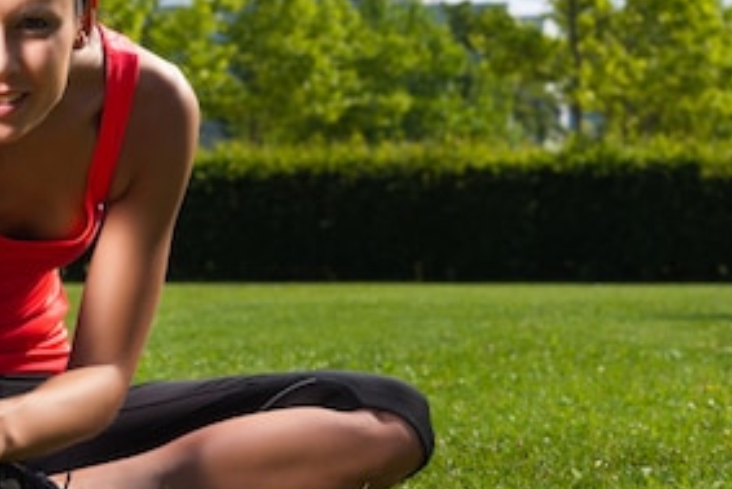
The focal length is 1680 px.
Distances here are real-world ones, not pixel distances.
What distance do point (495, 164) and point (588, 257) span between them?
1977 millimetres

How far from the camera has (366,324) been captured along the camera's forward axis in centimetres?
1348

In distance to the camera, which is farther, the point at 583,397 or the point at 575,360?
the point at 575,360

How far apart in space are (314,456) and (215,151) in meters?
22.3

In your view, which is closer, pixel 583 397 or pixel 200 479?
pixel 200 479

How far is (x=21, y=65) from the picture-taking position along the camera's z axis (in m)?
3.20

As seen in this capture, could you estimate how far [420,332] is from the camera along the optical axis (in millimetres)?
12328

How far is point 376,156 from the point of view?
85.4 feet

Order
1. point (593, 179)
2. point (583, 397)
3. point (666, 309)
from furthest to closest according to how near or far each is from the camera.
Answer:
point (593, 179) > point (666, 309) > point (583, 397)

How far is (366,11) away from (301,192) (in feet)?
90.4

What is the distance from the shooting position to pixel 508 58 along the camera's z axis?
3052 centimetres

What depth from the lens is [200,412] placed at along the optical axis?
4.33 meters

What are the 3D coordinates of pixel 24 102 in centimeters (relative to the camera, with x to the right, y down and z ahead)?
(-67, -28, 324)

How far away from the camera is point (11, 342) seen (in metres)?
4.19

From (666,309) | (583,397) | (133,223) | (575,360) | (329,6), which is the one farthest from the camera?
(329,6)

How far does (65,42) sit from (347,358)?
22.0 ft

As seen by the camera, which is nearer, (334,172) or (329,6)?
(334,172)

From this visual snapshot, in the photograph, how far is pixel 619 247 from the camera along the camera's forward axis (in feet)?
84.0

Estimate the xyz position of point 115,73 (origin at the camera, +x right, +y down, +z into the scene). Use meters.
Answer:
(-0.56, -0.38, 3.73)

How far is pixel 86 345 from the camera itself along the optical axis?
368cm

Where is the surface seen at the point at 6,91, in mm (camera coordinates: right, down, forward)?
(-697, -295, 3207)

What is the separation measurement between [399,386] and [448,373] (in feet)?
13.6

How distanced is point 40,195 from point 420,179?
72.3ft
